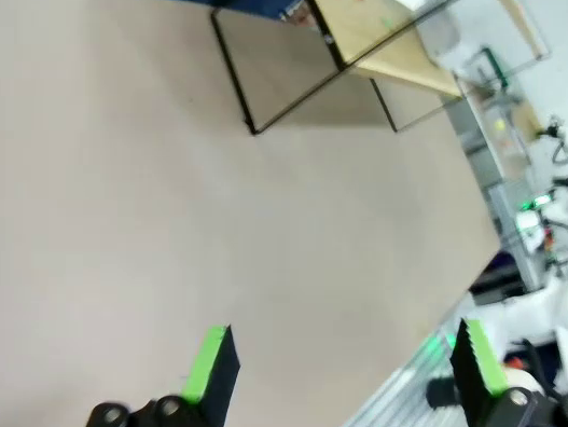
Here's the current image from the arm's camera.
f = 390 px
[request] So which is further, the surface at (258,340) or the surface at (165,332)?
[reply] surface at (258,340)
[request] How far does the camera sit from the surface at (306,266) in inches? Leave out the unit.
[reply] 18.9
[request] Find the distance between the surface at (379,126) and the camera. [inches] Leave out the unit.
[reply] 29.1
[request] How far away from the viewer does the surface at (89,248) sit in inches? Leave out the unit.
[reply] 12.3
[request] Is the surface at (11,240) more than 5 inches from where the picture was taken? Reply YES or NO.
[reply] YES.
[request] Now find how far the surface at (258,340) is from the surface at (165,332). [inches] Leave out the unit.
[reply] 4.1
[request] Estimate the camera's range to the surface at (276,39). [inches] Leave out the unit.
[reply] 24.0
